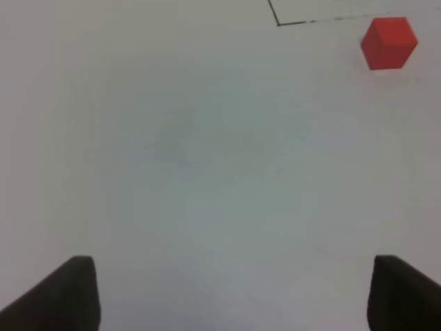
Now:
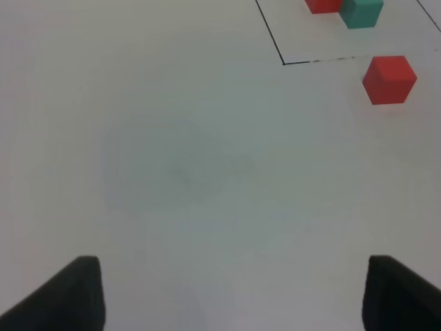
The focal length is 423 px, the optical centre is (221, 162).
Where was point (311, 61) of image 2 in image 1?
[307, 22]
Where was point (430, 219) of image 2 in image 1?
[426, 193]
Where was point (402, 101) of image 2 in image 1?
[402, 66]
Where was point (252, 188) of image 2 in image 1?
[245, 163]
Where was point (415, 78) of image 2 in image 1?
[416, 42]
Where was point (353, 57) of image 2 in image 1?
[351, 17]
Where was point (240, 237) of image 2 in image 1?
[232, 214]
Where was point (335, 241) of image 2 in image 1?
[330, 217]
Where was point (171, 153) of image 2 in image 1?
[159, 125]
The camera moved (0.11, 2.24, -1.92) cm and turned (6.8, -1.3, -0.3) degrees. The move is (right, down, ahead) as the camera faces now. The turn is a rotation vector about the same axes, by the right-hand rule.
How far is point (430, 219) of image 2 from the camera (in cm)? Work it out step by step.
In image 1: (426, 193)
Lens distortion: small
Corrected for the turn = (426, 193) rotated by (-6.8, 1.3, 0.3) degrees = (441, 246)
Parallax in y = 246 - 219 = 27 px
Pixels from centre = 246 - 162 = 84 px
Depth = (focal length * move down - pixels from centre * move ahead) / parallax = (423 * 2.24 - 84 * (-1.92)) / 27 = (947.52 - (-161.28)) / 27 = 1108.8 / 27 = 41.1 cm
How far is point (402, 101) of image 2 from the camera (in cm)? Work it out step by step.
In image 1: (402, 66)
Lens distortion: small
Corrected for the turn = (402, 66) rotated by (-6.8, 1.3, 0.3) degrees = (410, 118)
Parallax in y = 118 - 101 = 17 px
Pixels from centre = 118 - 162 = -44 px
Depth = (focal length * move down - pixels from centre * move ahead) / parallax = (423 * 2.24 - (-44) * (-1.92)) / 17 = (947.52 - 84.48) / 17 = 863.04 / 17 = 50.8 cm
